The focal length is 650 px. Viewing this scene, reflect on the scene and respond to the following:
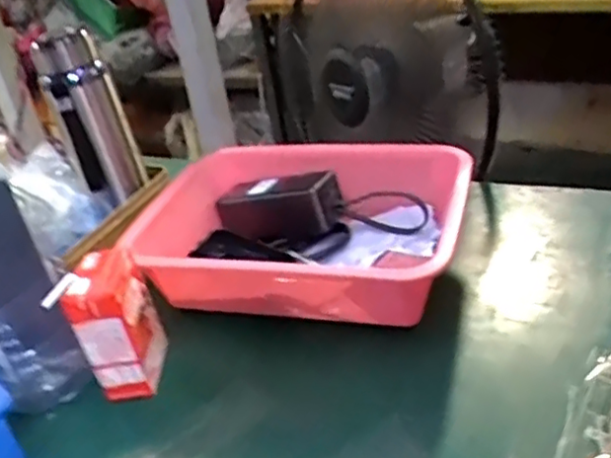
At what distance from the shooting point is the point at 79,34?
654 mm

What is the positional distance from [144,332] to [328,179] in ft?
0.73

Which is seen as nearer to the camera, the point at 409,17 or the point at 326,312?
the point at 326,312

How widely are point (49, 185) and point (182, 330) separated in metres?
0.29

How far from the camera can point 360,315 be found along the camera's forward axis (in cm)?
54.3

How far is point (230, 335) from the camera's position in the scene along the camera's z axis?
573 millimetres

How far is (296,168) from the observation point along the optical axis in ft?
2.34

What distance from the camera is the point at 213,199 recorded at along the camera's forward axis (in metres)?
0.71

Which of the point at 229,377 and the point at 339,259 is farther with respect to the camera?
the point at 339,259

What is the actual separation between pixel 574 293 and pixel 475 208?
0.484 ft

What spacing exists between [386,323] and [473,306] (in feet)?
0.26

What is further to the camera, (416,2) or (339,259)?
(416,2)

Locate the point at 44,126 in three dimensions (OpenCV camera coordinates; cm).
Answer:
(-34.2, -13.4, 85.7)

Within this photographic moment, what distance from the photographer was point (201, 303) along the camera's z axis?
59.3 centimetres

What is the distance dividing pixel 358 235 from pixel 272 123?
1.28m

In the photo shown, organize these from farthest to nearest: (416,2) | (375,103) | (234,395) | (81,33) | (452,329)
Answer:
(375,103) → (416,2) → (81,33) → (452,329) → (234,395)

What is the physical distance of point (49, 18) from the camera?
7.181 ft

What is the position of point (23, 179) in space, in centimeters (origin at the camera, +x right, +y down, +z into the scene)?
(-33.8, -6.0, 78.0)

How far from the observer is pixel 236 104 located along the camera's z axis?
2.01m

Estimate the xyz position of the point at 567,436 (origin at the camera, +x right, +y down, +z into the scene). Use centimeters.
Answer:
(17.7, 14.0, 44.0)

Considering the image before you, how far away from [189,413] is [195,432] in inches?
0.81

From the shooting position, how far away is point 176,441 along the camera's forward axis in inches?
19.31

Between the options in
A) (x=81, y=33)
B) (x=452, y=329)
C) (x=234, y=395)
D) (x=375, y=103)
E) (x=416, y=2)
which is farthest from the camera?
(x=375, y=103)
